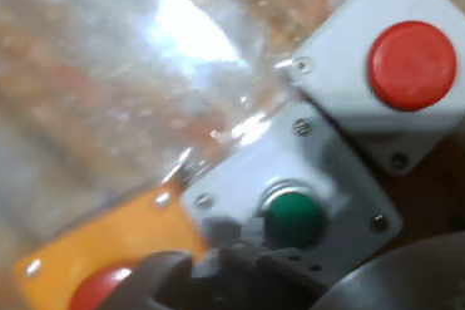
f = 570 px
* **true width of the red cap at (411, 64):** 3.4 centimetres
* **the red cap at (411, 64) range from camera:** 22.0 centimetres
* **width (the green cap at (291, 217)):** 2.5 centimetres
